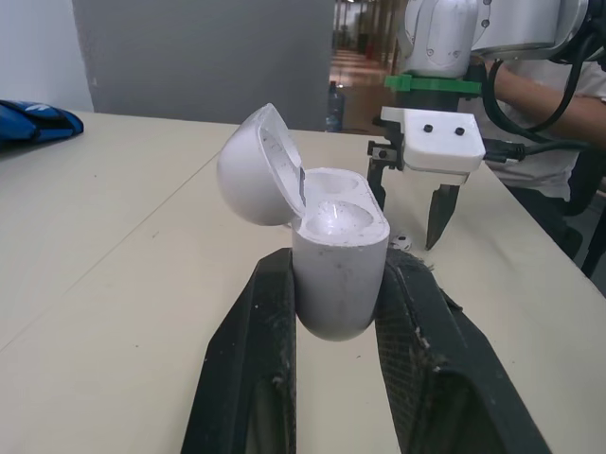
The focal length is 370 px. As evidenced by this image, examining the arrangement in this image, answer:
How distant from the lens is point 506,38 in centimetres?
25.9

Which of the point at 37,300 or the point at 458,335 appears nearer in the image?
the point at 458,335

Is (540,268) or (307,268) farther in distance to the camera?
(540,268)

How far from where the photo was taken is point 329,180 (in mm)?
93

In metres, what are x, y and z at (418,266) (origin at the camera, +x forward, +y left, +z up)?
(0.079, -0.024, -0.008)

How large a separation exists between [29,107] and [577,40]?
0.657 meters

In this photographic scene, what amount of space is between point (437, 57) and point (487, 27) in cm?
3.9

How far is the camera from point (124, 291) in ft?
0.865

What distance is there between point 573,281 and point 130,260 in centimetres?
36.1

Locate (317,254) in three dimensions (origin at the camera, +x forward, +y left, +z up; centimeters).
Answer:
(7.3, -0.3, -0.5)

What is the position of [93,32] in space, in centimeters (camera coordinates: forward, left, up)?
(76.1, 43.4, 40.6)

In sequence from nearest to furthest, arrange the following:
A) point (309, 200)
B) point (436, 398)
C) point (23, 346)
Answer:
point (436, 398) → point (309, 200) → point (23, 346)

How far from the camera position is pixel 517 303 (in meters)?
0.274

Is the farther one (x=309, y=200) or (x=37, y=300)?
(x=37, y=300)

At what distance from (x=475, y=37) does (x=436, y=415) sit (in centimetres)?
28.4

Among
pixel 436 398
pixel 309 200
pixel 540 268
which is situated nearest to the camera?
pixel 436 398

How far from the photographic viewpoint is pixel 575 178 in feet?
3.061

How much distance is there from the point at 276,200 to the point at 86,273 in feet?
0.859

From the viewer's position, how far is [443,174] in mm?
246

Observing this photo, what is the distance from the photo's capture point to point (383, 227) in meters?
0.077

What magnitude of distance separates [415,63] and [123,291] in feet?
0.885

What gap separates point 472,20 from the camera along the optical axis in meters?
0.261

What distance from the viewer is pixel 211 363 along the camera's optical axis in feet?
0.201
